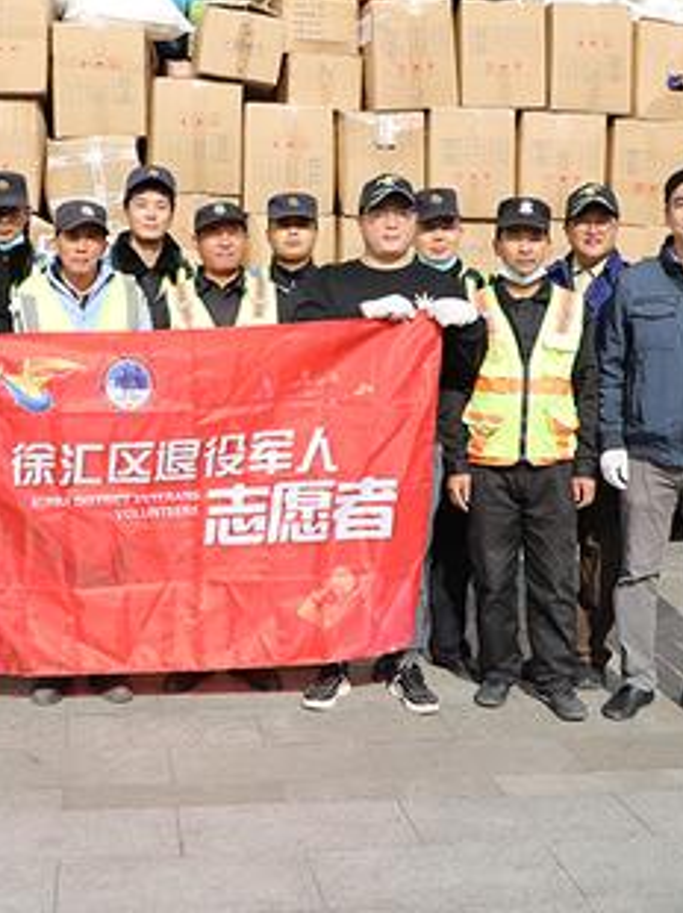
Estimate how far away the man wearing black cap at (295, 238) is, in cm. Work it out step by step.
Opposite edges: (287, 192), (287, 298)
Physical size ≈ 39.1 cm
Size in pixels = 298 − 192 = 106 px
Focal length ≈ 1110 px
Distance from the camera = focal length × physical size / size in pixels = 1110 × 39.1 / 106 = 409.4 cm
